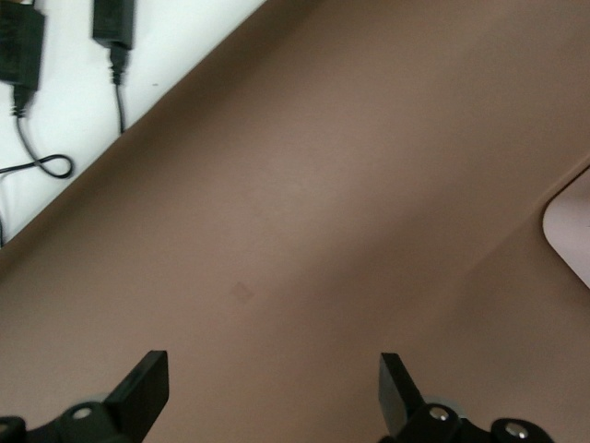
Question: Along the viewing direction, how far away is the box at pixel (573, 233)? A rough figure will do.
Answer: 39 cm.

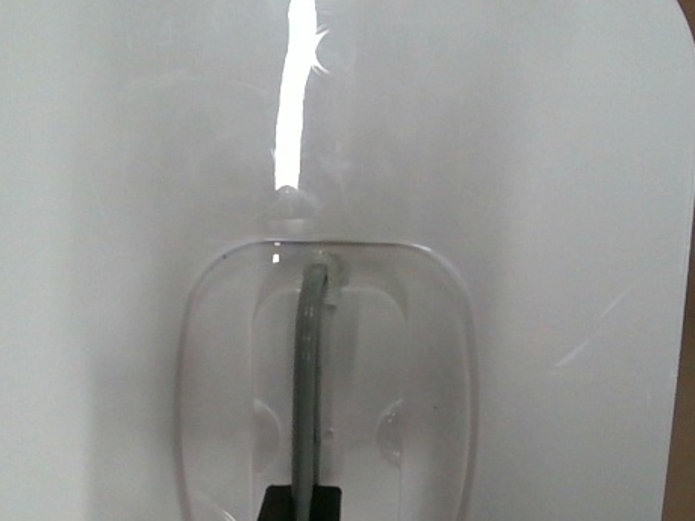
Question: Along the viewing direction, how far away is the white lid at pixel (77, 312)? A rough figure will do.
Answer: 18 cm.

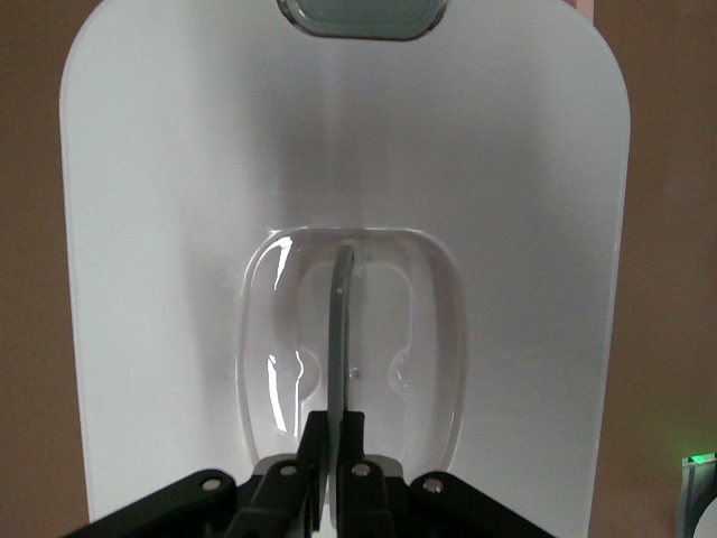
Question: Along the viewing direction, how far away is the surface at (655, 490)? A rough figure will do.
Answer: 52 cm.

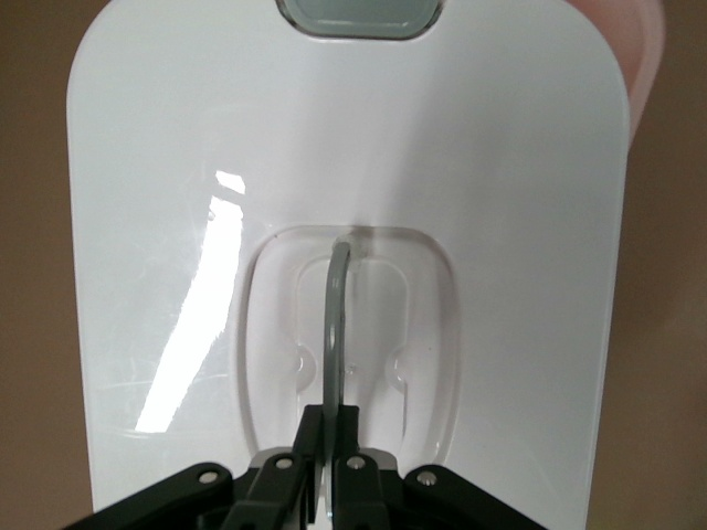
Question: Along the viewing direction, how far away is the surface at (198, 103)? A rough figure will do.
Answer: 18 cm.

